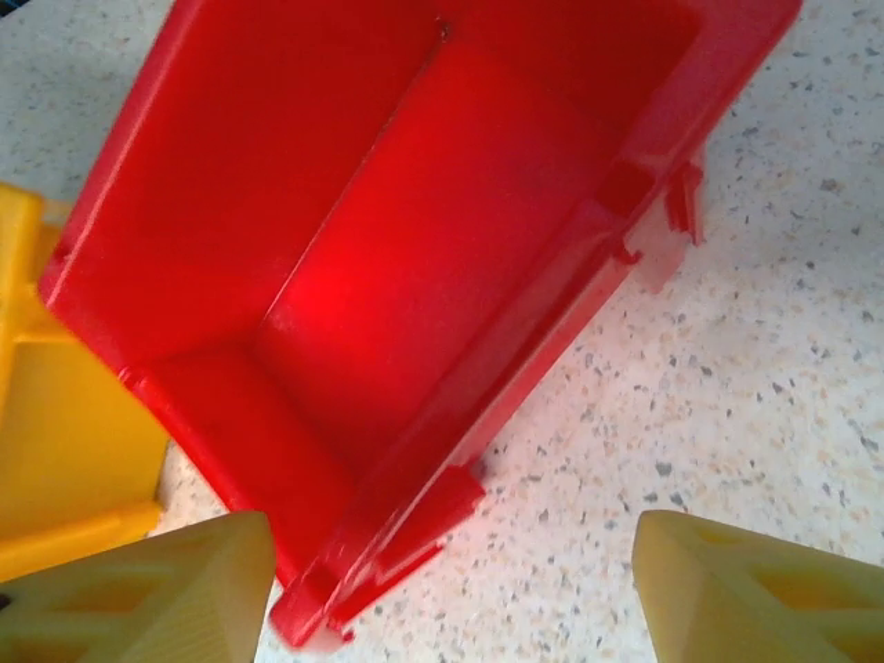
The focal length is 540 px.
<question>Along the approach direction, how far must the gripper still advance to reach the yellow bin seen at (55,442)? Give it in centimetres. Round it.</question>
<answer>around 8 centimetres</answer>
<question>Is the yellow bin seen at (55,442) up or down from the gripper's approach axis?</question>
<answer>down</answer>
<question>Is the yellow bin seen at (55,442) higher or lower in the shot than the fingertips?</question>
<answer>higher</answer>
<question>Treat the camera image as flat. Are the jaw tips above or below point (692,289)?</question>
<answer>below</answer>
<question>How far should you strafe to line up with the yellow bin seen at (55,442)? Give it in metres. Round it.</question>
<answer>0.13 metres to the left</answer>
